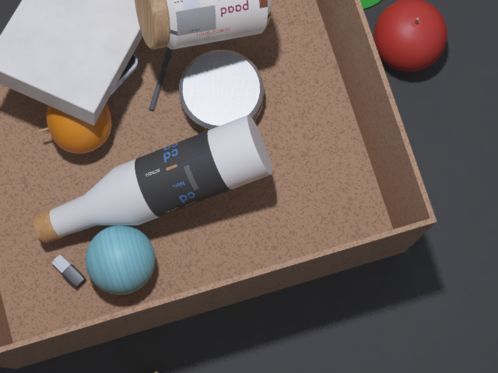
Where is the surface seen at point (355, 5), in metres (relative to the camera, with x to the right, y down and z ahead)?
(0.093, -0.159, 0.854)

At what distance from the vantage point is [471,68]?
3.344 ft

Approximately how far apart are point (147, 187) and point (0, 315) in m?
0.192

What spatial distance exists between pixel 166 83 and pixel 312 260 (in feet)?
0.963

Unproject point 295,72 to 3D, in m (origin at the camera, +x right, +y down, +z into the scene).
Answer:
(0.048, -0.118, 1.015)

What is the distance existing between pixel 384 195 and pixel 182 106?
22.0 centimetres

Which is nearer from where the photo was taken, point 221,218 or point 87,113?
point 87,113

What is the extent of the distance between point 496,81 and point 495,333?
0.855 feet

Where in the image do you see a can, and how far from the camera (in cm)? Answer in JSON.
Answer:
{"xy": [220, 89], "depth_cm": 97.4}

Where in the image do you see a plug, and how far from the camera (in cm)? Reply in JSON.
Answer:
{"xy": [69, 271], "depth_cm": 95.8}

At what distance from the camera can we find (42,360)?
94.7 cm

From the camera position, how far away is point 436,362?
955 millimetres

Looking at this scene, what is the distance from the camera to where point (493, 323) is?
3.160 ft

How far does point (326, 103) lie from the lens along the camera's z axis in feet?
3.306

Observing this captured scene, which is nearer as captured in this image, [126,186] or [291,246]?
[126,186]

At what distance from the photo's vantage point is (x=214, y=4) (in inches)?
34.84

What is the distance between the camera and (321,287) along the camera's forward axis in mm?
970

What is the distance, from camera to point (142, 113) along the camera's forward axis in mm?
1005
